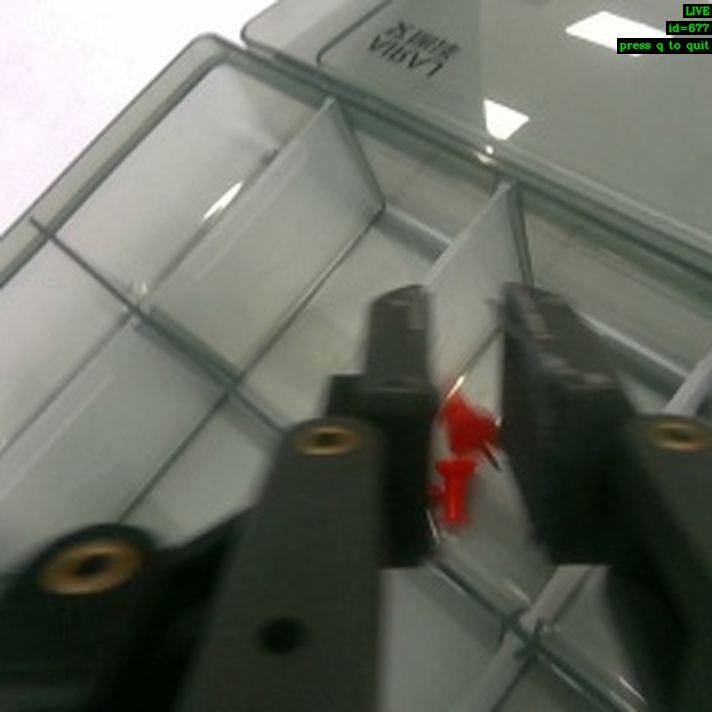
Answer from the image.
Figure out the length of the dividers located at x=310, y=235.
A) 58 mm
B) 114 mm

A) 58 mm

